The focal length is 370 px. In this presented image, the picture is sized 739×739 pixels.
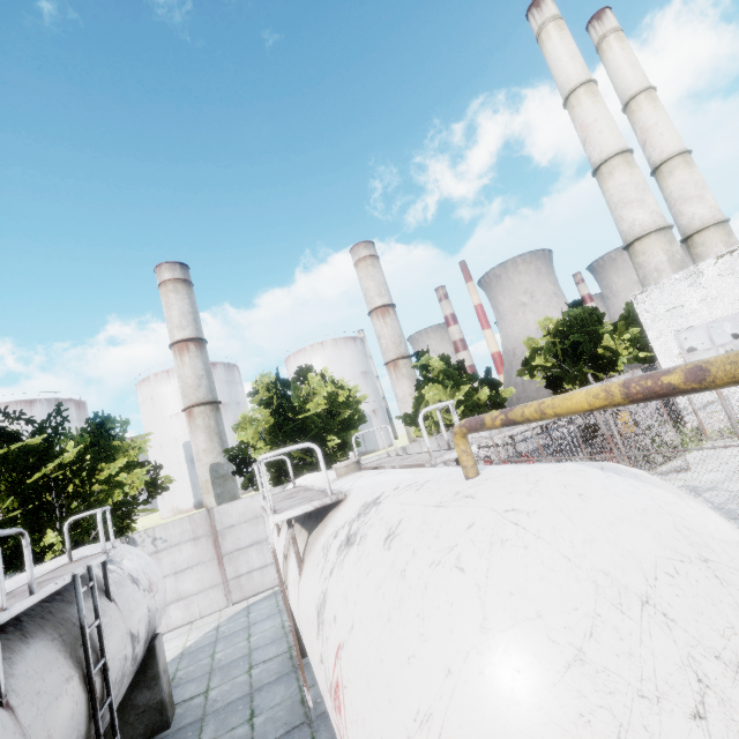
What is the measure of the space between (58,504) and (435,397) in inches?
661

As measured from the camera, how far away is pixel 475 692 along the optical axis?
172 centimetres

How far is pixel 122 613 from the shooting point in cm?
673

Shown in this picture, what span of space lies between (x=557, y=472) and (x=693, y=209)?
121 ft

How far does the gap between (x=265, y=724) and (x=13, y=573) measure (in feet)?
37.5

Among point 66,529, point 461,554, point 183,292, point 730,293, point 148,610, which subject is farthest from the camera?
point 183,292

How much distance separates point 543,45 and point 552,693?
40305mm

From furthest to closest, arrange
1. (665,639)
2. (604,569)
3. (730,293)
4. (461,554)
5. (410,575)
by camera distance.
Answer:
(730,293) → (410,575) → (461,554) → (604,569) → (665,639)

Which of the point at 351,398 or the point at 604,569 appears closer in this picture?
the point at 604,569

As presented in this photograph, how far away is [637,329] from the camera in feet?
89.0

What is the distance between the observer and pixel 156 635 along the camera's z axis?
8492mm

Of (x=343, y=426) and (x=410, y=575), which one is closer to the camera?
(x=410, y=575)

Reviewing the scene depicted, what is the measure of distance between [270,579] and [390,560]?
48.1 ft

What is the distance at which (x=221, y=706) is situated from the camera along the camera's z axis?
8117 millimetres

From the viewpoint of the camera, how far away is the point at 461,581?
2.03 m

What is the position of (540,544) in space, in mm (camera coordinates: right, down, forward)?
(939, 958, 2023)

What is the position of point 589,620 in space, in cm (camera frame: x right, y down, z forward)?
(103, 117, 172)

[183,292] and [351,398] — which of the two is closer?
[351,398]

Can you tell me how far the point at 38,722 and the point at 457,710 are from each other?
4936 mm

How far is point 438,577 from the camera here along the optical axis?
2.12 metres

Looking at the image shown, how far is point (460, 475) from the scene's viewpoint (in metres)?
3.35

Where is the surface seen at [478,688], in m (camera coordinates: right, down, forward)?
(0.51, 1.48, 1.71)

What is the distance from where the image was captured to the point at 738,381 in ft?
4.39
